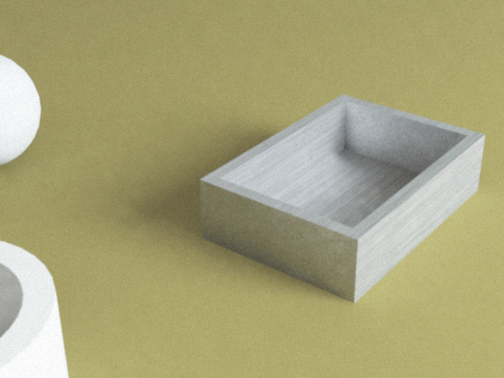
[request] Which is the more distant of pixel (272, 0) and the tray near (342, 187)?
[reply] Pixel (272, 0) sits farther back.
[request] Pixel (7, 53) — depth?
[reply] The depth is 670 millimetres.
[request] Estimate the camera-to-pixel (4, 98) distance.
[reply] 472 millimetres.
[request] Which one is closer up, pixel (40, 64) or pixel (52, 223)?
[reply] The closer one is pixel (52, 223).
